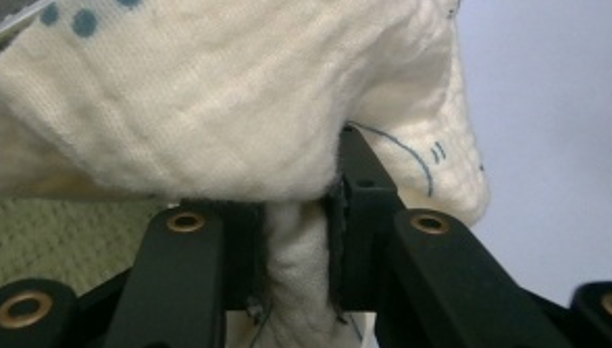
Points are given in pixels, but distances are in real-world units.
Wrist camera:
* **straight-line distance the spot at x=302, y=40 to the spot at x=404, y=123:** 5 cm
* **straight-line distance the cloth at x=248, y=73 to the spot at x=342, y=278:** 4 cm
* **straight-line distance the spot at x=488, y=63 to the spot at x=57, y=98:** 45 cm
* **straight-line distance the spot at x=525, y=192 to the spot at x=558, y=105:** 10 cm
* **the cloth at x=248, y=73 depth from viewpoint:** 8 cm
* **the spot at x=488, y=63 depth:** 46 cm
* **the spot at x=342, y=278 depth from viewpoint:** 9 cm
